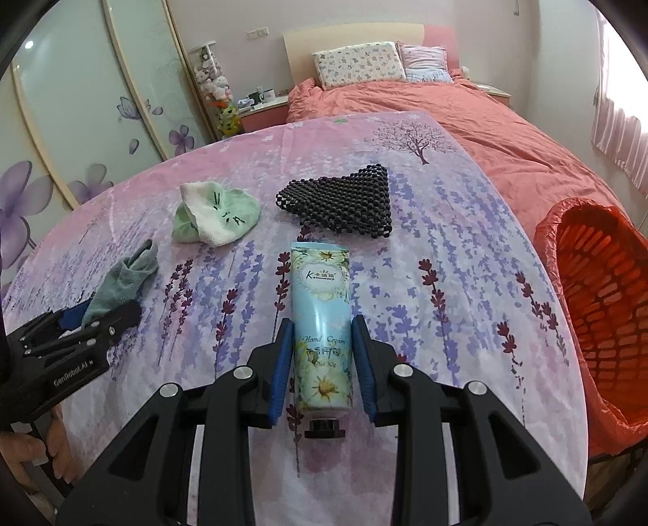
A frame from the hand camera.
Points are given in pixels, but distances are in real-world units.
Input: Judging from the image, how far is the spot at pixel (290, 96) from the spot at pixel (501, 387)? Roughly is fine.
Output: 181 centimeters.
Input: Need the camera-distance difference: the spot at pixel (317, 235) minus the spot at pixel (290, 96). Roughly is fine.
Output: -124 centimeters.
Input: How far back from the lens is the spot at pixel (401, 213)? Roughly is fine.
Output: 17 centimeters.
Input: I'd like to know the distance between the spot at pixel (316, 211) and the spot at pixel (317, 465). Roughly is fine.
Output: 15 centimeters.
